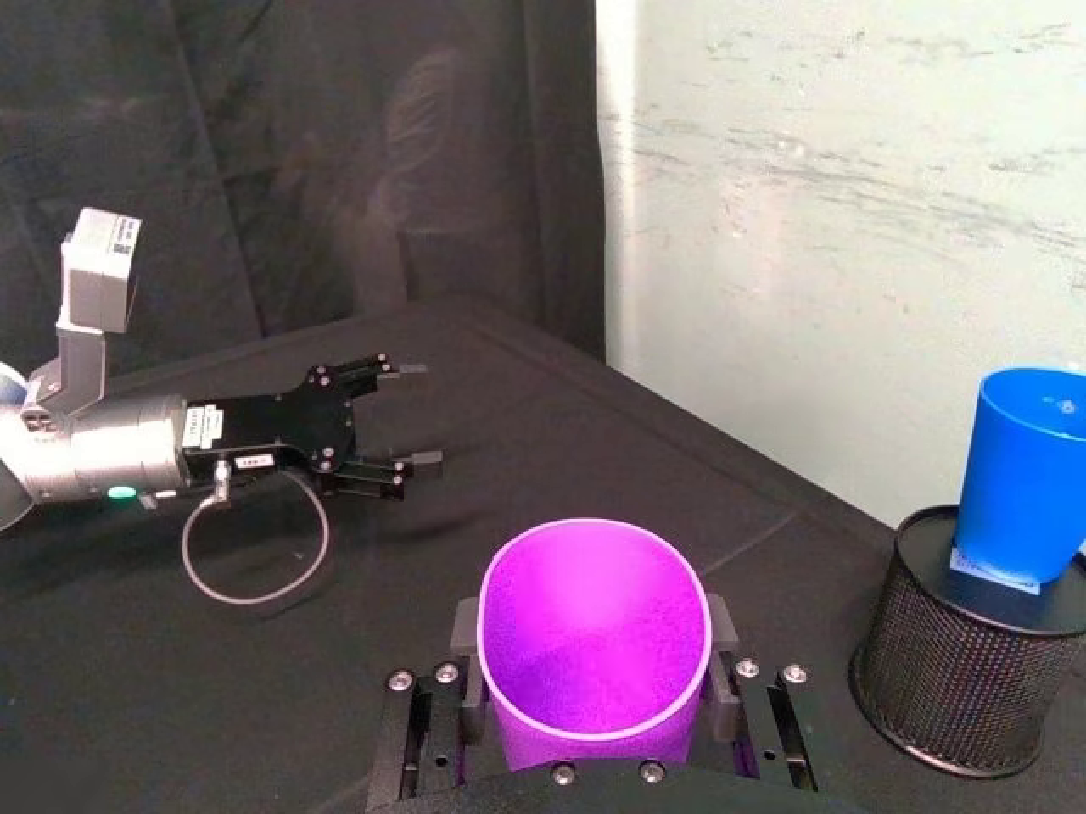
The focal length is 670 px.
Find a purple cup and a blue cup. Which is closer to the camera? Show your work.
Purple cup: pixel (594, 635), depth ≈ 17.1 cm
Blue cup: pixel (1024, 492), depth ≈ 27.3 cm
Depths: 17.1 < 27.3
Answer: purple cup
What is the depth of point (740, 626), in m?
0.40
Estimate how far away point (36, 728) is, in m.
0.36
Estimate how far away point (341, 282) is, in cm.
85.5
